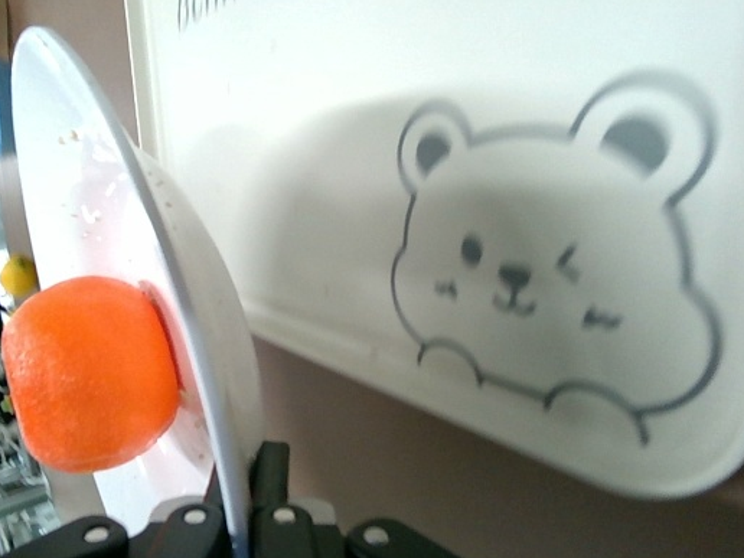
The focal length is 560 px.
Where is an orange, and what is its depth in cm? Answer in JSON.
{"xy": [85, 351], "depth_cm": 17.9}
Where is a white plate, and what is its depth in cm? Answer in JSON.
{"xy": [108, 214], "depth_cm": 22.7}
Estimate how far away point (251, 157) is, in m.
0.31
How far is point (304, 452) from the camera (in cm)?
31.7
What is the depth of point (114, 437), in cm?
18.3
